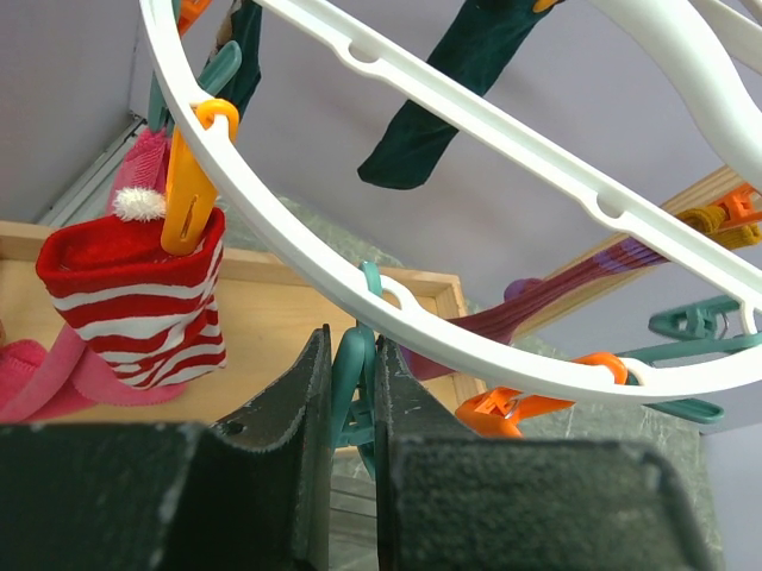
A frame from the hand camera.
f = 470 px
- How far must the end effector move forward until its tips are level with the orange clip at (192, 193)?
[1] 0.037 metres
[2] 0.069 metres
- 1
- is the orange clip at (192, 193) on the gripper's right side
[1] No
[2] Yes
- 1
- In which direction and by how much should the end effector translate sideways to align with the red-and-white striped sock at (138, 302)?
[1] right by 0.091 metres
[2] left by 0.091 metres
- 2
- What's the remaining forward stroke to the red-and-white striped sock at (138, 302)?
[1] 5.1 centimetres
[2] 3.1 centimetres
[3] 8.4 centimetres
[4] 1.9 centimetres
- 2
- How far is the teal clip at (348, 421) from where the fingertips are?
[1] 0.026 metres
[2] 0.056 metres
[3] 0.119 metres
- 1
